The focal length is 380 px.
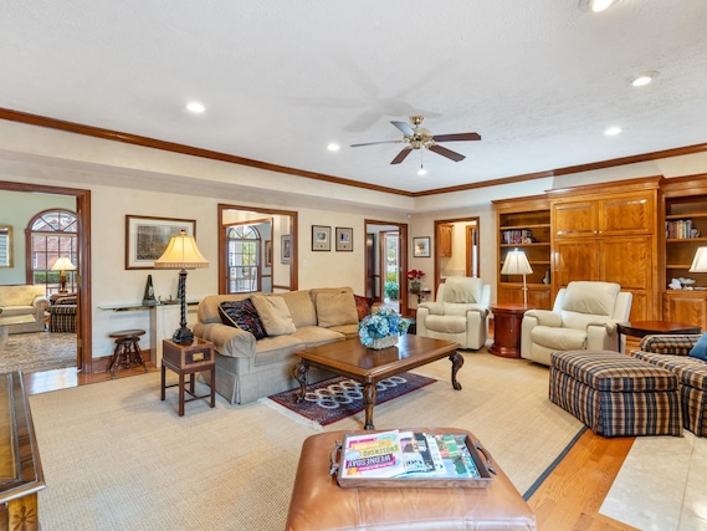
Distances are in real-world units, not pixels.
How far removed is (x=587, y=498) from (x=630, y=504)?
0.20 meters

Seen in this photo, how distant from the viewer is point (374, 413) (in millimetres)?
3093

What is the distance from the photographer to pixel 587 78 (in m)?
2.76

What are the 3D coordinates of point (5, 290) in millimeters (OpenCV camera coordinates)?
(-6158, 443, 6945)

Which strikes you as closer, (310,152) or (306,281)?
(310,152)

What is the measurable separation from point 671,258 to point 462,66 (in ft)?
14.7

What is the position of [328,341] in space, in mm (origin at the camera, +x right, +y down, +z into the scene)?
(-245, 765, 3842)

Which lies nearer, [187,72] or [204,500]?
[204,500]

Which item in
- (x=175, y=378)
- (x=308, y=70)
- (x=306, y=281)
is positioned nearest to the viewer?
(x=308, y=70)

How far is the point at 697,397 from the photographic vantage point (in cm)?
256

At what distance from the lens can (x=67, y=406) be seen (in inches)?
131

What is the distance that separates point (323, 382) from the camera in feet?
12.6

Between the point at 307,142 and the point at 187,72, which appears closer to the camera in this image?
the point at 187,72

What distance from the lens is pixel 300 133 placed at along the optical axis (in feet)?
13.1

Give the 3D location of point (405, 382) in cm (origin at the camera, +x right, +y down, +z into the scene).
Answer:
(53, 118, 381)

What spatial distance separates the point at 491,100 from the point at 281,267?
5.51 m

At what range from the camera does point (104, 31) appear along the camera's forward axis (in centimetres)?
225

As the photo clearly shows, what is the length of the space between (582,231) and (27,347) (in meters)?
8.08

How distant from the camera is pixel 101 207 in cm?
442

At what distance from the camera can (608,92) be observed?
2.97 m

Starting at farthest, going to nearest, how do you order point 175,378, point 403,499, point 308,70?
point 175,378 → point 308,70 → point 403,499

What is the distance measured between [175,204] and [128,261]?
913 mm

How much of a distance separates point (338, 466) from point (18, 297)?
8.13 metres
